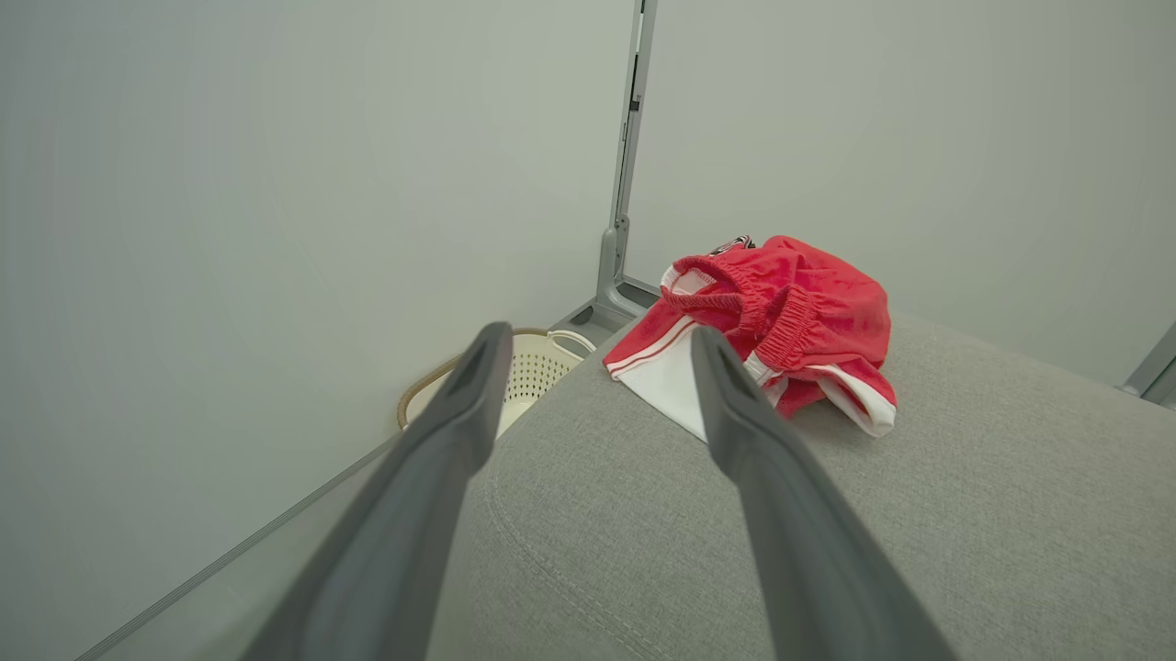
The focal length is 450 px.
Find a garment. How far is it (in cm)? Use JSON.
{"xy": [794, 306], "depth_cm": 29.5}
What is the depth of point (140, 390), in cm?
37.4
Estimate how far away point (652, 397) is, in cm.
36.3
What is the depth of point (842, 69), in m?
0.732
